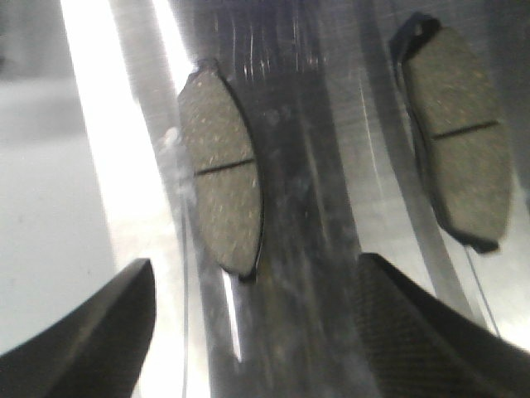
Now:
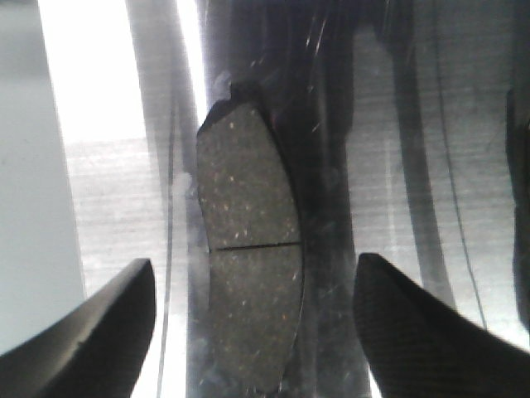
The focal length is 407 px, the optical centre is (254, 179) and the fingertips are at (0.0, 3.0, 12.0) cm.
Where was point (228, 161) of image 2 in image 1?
[200, 108]
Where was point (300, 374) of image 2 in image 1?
[271, 267]
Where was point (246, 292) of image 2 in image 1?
[222, 199]
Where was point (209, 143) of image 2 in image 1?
[186, 98]
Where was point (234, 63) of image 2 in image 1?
[199, 48]
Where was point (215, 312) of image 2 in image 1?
[202, 219]
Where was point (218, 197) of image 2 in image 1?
[195, 135]
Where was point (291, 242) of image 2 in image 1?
[249, 159]
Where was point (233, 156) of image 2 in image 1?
[203, 104]
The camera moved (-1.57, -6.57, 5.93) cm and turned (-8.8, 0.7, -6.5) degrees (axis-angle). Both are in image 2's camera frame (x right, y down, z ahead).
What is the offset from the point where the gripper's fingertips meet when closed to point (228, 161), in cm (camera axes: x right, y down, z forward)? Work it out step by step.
Match in image 1: (200, 108)
Lens distortion: small
With the camera's turn undone = (200, 108) rotated by (8.8, -0.7, 6.5) degrees = (205, 35)
Disparity in y = 35 - 161 = -126 px
Pixels from centre = 35 - 179 = -144 px
Depth = (focal length * move down - pixels from centre * move ahead) / disparity = (407 * (-6.57) - (-144) * 5.93) / (-126) = (-2673.99 - (-853.92)) / (-126) = -1820.07 / (-126) = 14.4 cm
Right of the camera = (x - centre x) * depth / focal length = (228 - 254) * 14.4 / 407 = -0.9 cm
Down from the camera = (y - centre y) * depth / focal length = (161 - 179) * 14.4 / 407 = -0.6 cm
Offset = (right, down, depth) - fingertips = (-0.9, -0.6, 14.4) - (0.0, 3.0, 12.0) = (-0.9, -3.6, 2.4) cm
Would closing now pinch that exact spot? no
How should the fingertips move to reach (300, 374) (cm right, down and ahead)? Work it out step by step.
Match in image 1: (271, 267)
Lens distortion: small
With the camera's turn undone = (271, 267) rotated by (8.8, -0.7, 6.5) degrees = (259, 204)
Disparity in y = 204 - 374 = -170 px
Pixels from centre = 204 - 179 = 25 px
Depth = (focal length * move down - pixels from centre * move ahead) / disparity = (407 * (-6.57) - 25 * 5.93) / (-170) = (-2673.99 - 148.25) / (-170) = -2822.24 / (-170) = 16.6 cm
Right of the camera = (x - centre x) * depth / focal length = (300 - 254) * 16.6 / 407 = 1.9 cm
Down from the camera = (y - centre y) * depth / focal length = (374 - 179) * 16.6 / 407 = 8.0 cm
Offset = (right, down, depth) - fingertips = (1.9, 8.0, 16.6) - (0.0, 3.0, 12.0) = (1.9, 5.0, 4.6) cm
Would closing now pinch that exact spot? no
